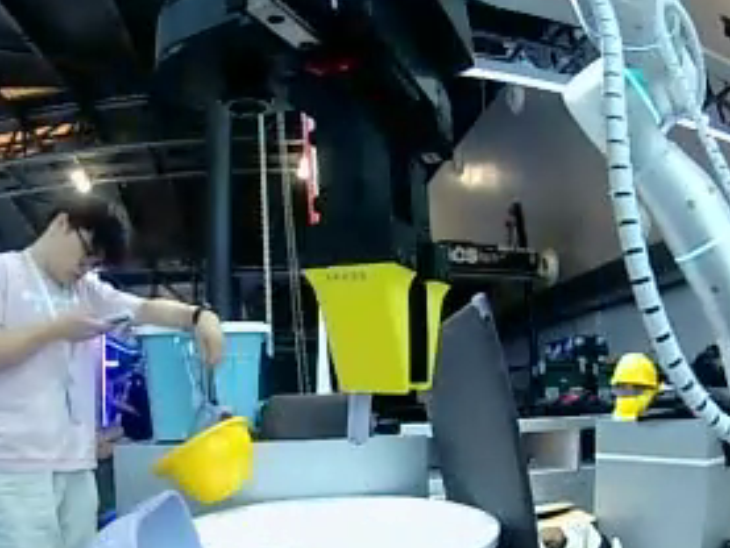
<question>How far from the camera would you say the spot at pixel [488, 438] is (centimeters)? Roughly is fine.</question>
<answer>The depth is 111 centimeters.</answer>
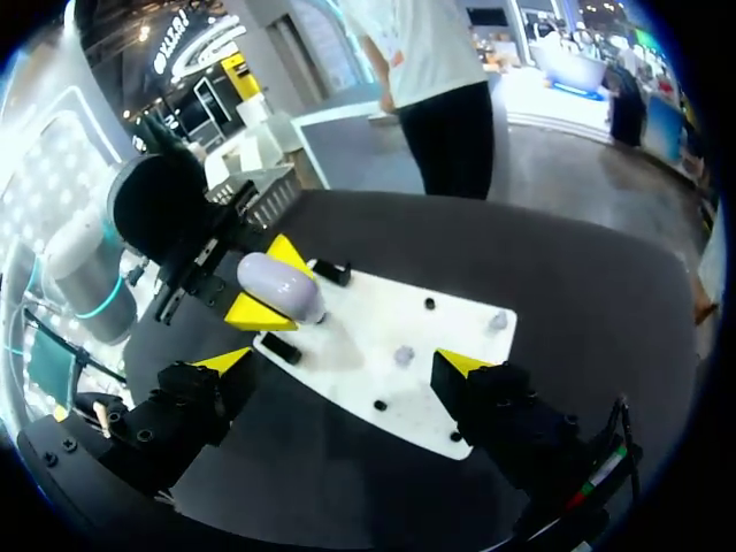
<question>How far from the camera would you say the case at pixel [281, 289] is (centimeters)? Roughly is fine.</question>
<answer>The depth is 12 centimeters.</answer>
